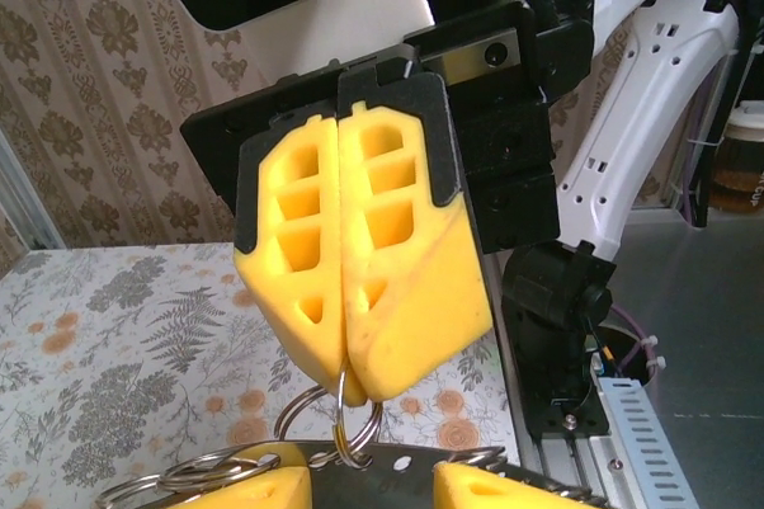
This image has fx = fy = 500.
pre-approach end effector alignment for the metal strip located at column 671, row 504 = 247 millimeters right, 244 millimeters down.
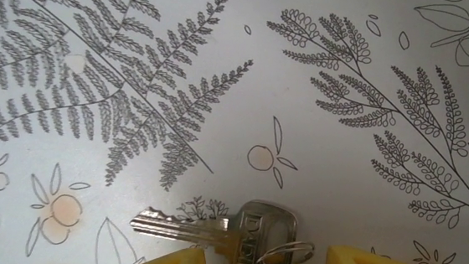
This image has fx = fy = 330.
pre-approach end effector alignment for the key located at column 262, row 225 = 1 millimeter left, 2 millimeters up.
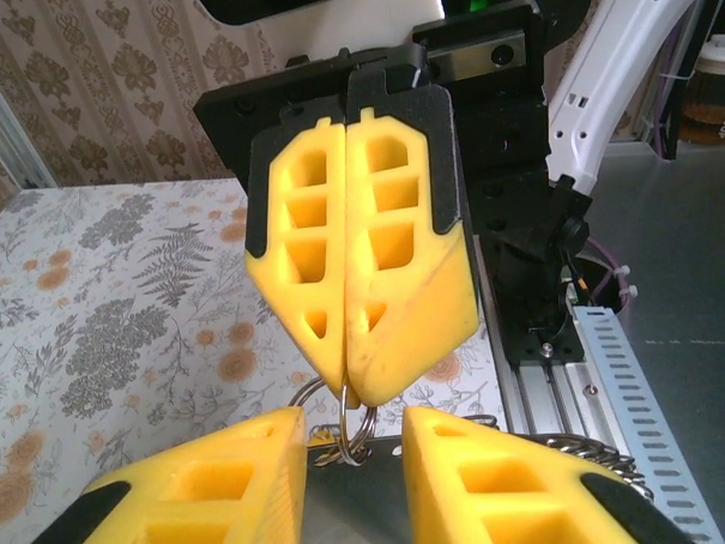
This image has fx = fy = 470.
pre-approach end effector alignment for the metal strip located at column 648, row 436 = 250 millimeters right, 231 millimeters down.
